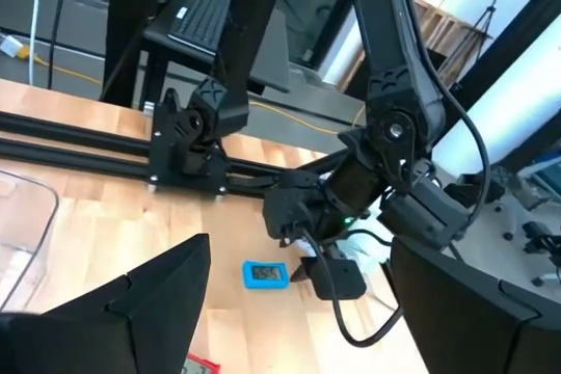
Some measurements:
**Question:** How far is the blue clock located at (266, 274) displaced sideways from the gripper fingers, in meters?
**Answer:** Approximately 0.014 m left.

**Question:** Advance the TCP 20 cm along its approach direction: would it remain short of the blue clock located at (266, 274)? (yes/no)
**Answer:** Yes

